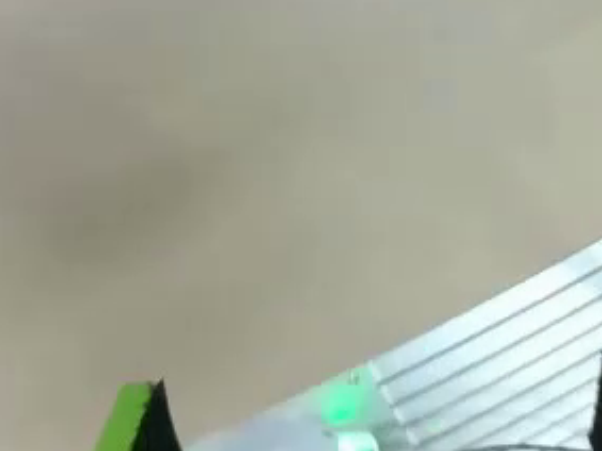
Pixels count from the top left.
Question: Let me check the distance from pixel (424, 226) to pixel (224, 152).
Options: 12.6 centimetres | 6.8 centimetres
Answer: 12.6 centimetres

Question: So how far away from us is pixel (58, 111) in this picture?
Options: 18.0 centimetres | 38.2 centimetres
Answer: 38.2 centimetres

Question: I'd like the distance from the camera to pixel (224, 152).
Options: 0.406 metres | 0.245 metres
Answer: 0.406 metres

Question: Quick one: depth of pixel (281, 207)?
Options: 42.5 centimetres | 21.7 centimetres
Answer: 42.5 centimetres

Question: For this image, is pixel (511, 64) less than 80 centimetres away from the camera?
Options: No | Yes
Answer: Yes

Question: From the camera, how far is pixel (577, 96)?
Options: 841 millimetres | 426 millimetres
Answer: 426 millimetres

